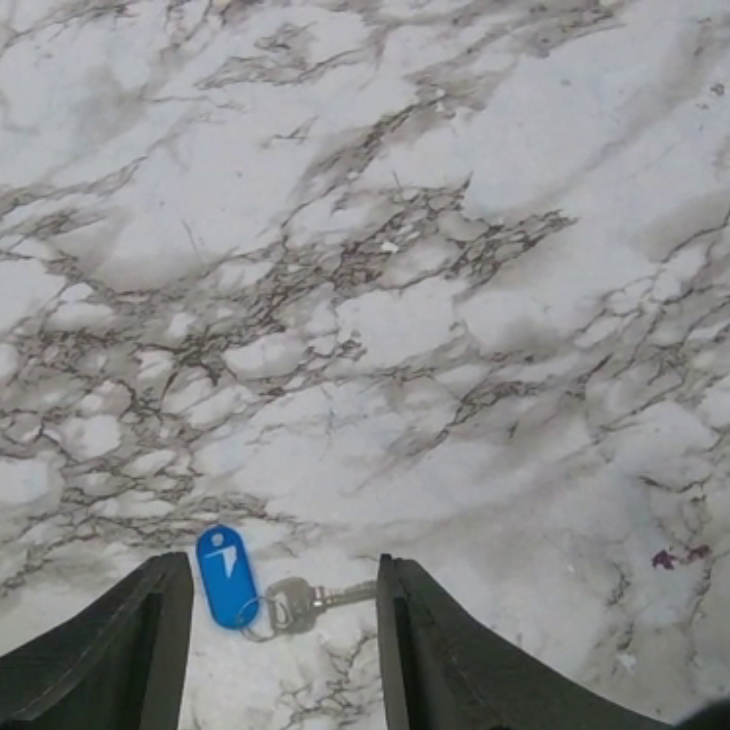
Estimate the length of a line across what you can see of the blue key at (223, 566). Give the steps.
True size ≈ 4.9 cm
Edge pixels: (213, 527), (241, 629)
Apparent size = sqrt((241 - 213)^2 + (629 - 527)^2) = 106 px
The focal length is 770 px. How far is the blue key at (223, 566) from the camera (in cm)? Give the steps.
Depth = focal length * true size / apparent size = 770 * 4.9 / 106 = 35.6 cm
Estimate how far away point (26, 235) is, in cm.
41.5
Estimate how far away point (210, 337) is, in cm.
38.4
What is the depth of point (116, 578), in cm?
35.8
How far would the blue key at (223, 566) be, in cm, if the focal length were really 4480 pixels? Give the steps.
Depth = focal length * true size / apparent size = 4480 * 4.9 / 106 = 207.1 cm
